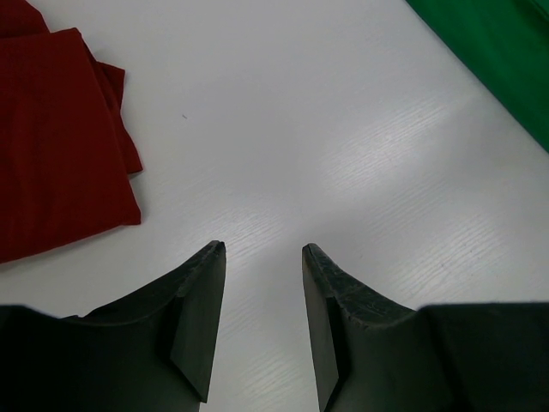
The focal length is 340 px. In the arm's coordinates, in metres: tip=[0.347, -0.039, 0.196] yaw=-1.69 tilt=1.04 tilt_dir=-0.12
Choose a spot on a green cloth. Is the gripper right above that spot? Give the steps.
Green cloth: pixel (498, 36)
Spot straight below the gripper: (273, 254)
Gap right in the picture ≈ 0.238 m
Gap up in the picture ≈ 0.224 m
Picture right, in the arm's axes = (cos(yaw), sin(yaw)) = (cos(-1.69), sin(-1.69)) = (-0.119, -0.993)
Picture up, in the arm's axes = (-sin(yaw), cos(yaw)) = (0.993, -0.119)
Move = gap right × picture right + gap up × picture up = 0.238 × (-0.119, -0.993) + 0.224 × (0.993, -0.119) = (0.194, -0.263) m
Target = tip + move = (0.347, -0.039) + (0.194, -0.263) = (0.541, -0.302) m
Distance to move = √(0.194² + (-0.263)²) = 0.327 m
Lined up (within 0.02 m)? 0.327 ≥ 0.02, so no
